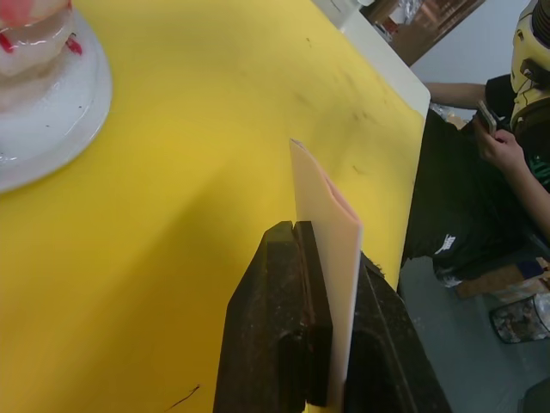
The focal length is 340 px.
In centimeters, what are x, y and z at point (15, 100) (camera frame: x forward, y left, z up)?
(9.4, 7.3, 3.0)

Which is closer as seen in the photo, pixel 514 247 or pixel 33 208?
pixel 33 208

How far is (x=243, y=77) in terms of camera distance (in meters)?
0.193

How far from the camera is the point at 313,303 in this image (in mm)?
63

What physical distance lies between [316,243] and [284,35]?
0.228 m

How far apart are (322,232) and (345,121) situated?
191mm

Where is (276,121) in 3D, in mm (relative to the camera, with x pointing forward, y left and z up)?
(191, 0, 49)

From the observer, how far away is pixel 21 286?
0.275 feet

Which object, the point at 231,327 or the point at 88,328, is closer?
the point at 231,327

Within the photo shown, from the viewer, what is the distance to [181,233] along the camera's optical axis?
0.119 meters

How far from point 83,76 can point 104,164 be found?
0.032 metres

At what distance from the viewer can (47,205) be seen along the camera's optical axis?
0.321ft

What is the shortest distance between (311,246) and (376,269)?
15mm

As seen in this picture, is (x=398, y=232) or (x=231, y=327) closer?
(x=231, y=327)

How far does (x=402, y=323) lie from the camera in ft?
0.204

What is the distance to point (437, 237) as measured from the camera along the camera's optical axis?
32.39 inches

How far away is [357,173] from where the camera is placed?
22.0 centimetres

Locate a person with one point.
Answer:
(480,172)
